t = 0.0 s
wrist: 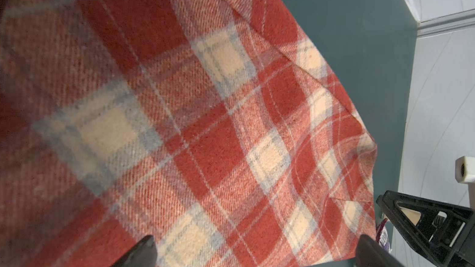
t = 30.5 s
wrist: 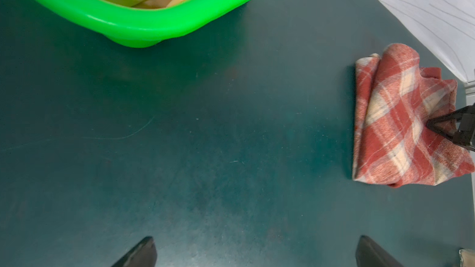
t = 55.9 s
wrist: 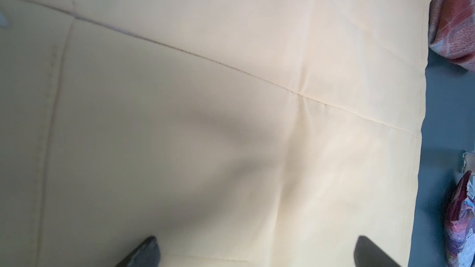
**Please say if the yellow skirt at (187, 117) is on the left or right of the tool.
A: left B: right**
A

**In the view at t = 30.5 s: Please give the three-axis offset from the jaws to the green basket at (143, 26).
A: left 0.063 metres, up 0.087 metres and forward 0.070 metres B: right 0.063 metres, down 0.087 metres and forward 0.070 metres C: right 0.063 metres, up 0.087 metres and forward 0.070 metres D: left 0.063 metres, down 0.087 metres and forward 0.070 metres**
A

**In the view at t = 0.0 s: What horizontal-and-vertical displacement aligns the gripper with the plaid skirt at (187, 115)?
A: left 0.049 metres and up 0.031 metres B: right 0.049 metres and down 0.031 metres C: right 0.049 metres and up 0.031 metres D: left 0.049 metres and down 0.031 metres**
A

